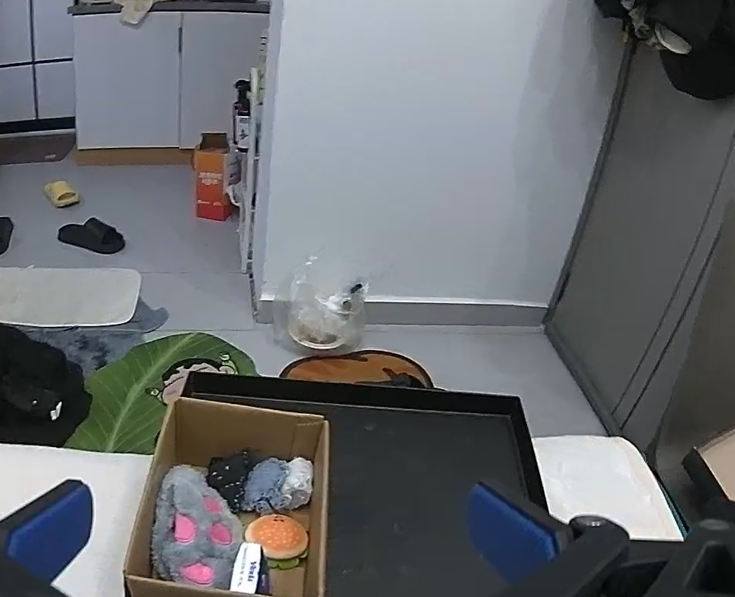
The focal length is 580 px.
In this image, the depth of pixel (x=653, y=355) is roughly 4.3 feet.
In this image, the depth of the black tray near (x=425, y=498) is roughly 1.9 feet.
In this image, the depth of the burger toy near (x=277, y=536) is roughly 1.6 feet.
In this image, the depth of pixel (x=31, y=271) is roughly 5.1 feet.
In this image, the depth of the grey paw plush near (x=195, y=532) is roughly 1.4 feet.
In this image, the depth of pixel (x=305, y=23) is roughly 3.8 feet.
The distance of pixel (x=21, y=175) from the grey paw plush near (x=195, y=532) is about 7.7 feet.
